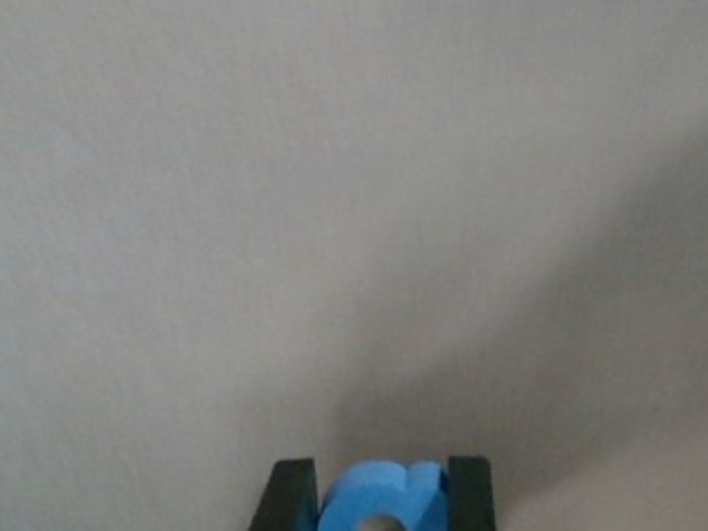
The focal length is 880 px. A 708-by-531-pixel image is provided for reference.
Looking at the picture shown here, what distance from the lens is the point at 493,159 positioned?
0.169m

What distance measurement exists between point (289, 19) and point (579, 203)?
67 millimetres

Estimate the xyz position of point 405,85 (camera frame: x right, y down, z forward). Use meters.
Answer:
(0.010, -0.035, 0.168)

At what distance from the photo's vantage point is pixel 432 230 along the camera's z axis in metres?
0.172

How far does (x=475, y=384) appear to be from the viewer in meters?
0.177

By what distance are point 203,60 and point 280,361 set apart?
0.061 metres

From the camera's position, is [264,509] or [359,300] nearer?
[264,509]

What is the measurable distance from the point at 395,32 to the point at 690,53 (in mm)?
58

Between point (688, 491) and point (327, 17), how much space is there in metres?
0.120

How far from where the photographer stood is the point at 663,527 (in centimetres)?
18.0

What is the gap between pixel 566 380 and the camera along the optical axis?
0.576ft

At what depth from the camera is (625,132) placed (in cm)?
16.6

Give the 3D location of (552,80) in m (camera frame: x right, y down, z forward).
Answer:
(0.039, -0.036, 0.166)

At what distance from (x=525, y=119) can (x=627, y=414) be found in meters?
0.063

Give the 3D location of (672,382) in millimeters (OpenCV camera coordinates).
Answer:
(64, 24, 174)

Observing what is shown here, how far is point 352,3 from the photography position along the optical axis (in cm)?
16.6

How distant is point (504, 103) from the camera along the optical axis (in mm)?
167

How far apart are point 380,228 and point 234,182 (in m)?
0.029

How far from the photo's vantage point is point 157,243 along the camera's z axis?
0.577 feet

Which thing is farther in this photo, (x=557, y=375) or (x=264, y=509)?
(x=557, y=375)
